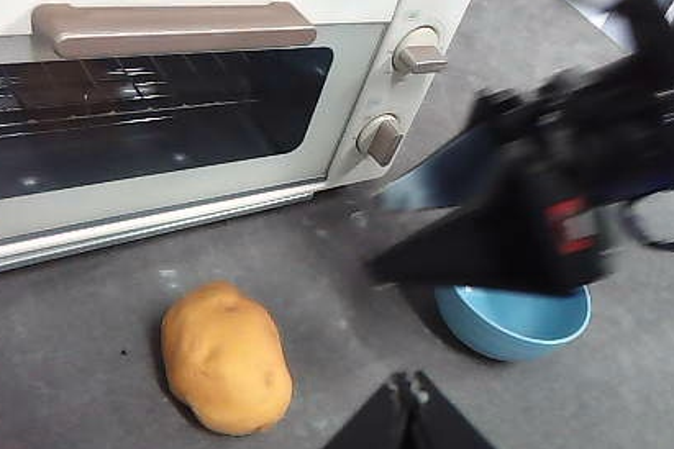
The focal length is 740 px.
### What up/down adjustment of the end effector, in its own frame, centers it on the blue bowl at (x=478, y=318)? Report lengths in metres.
Move 0.148 metres down.

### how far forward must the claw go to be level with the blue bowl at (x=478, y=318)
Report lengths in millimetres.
The blue bowl at (x=478, y=318) is 344 millimetres ahead.

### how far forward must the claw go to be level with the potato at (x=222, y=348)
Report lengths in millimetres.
The potato at (x=222, y=348) is 255 millimetres ahead.

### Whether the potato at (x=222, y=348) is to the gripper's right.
No

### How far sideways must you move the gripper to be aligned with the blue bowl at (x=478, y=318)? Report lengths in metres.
About 0.046 metres to the right, I think.

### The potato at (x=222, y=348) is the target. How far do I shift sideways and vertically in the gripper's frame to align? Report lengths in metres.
Go 0.102 metres to the left and 0.123 metres down.

